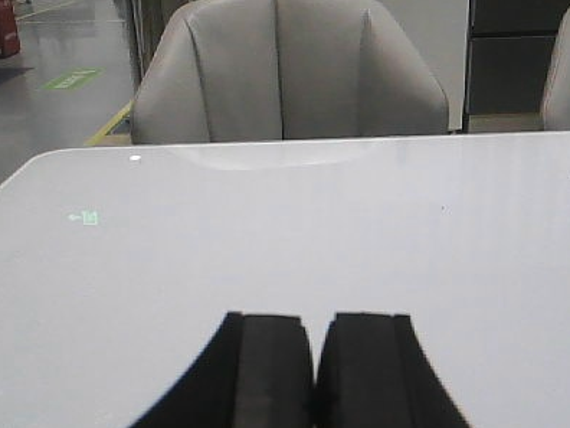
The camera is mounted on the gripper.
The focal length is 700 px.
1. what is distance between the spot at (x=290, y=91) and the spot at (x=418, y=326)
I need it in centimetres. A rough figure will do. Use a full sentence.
The estimated distance from the spot at (x=418, y=326) to the spot at (x=290, y=91) is 75 centimetres.
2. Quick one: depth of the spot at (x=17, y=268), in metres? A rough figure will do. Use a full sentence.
The camera is separated from the spot at (x=17, y=268) by 0.61 metres.
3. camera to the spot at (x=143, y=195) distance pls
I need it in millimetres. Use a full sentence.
In camera coordinates, the spot at (x=143, y=195) has a depth of 771 millimetres.
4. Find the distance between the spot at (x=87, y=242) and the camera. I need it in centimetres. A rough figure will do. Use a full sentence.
In camera coordinates, the spot at (x=87, y=242) has a depth of 66 centimetres.
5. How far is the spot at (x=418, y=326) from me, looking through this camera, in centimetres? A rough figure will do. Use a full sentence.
In this image, the depth of the spot at (x=418, y=326) is roughly 49 centimetres.
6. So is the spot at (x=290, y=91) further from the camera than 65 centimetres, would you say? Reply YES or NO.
YES
